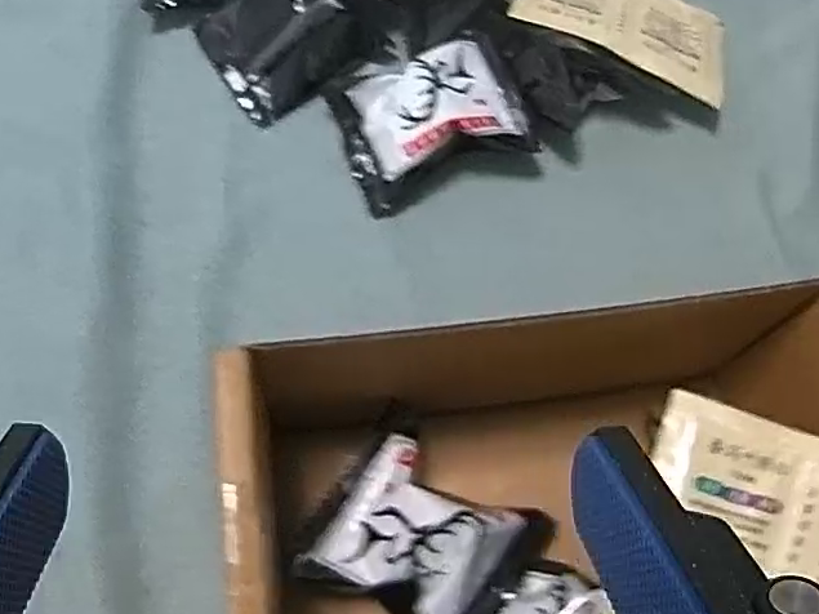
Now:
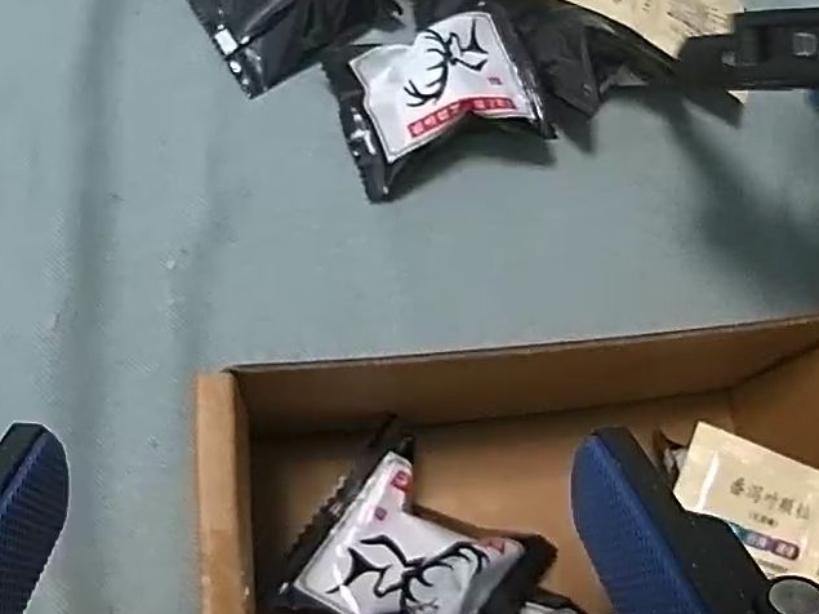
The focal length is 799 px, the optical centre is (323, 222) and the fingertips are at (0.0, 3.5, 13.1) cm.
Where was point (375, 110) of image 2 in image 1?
[373, 134]
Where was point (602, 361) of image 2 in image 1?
[588, 337]
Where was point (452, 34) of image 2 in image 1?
[439, 62]
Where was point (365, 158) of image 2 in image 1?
[366, 179]
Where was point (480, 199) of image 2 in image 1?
[474, 210]
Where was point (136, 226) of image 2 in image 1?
[161, 246]
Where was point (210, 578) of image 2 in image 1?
[235, 558]
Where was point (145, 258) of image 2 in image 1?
[171, 274]
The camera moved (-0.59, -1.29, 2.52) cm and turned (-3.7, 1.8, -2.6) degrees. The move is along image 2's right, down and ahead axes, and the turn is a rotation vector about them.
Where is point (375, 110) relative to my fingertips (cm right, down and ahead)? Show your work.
Same point in image 1: (373, 134)
Lens distortion: small
Without the rotation = (373, 134) rotated by (3.7, -1.8, 2.6) degrees = (353, 83)
Disparity in y = 83 − 110 = -27 px
Pixels from centre = 83 − 222 = -139 px
Depth = (focal length × move down − pixels from centre × move ahead) ÷ disparity = (799 × (-1.29) − (-139) × 2.52) ÷ (-27) = (-1030.71 − (-350.28)) ÷ (-27) = -680.43 ÷ (-27) = 25.2 cm
Right of the camera = (x − centre x) × depth ÷ focal length = (375 − 323) × 25.2 ÷ 799 = 1.6 cm
Down from the camera = (y − centre y) × depth ÷ focal length = (110 − 222) × 25.2 ÷ 799 = -3.5 cm
Offset = (right, down, depth) − fingertips = (1.6, -3.5, 25.2) − (0.0, 3.5, 13.1) = (1.6, -7.0, 12.1) cm
If I closed now, would that point be between the fingertips? no
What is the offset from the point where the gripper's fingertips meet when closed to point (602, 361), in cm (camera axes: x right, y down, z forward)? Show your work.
Same point in image 1: (588, 337)
Lens distortion: noticeable, but triangulation still works here
Without the rotation = (588, 337) rotated by (3.7, -1.8, 2.6) degrees = (554, 295)
Disparity in y = 295 − 361 = -66 px
Pixels from centre = 295 − 222 = 73 px
Depth = (focal length × move down − pixels from centre × move ahead) ÷ disparity = (799 × (-1.29) − 73 × 2.52) ÷ (-66) = (-1030.71 − 183.96) ÷ (-66) = -1214.67 ÷ (-66) = 18.4 cm
Right of the camera ≈ 6.8 cm
Down from the camera ≈ 3.4 cm
Offset = (right, down, depth) − fingertips = (6.8, 3.4, 18.4) − (0.0, 3.5, 13.1) = (6.8, -0.1, 5.3) cm
If I closed now, would that point be between the fingertips? no
